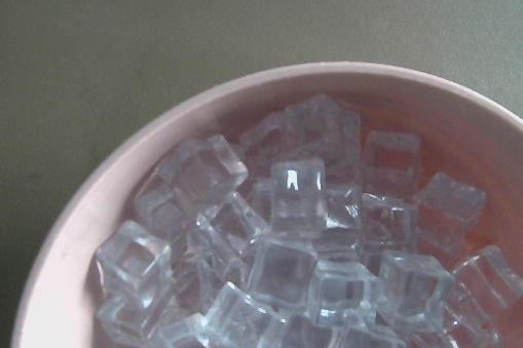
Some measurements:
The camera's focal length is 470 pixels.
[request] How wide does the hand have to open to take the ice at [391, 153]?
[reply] 0.026 meters
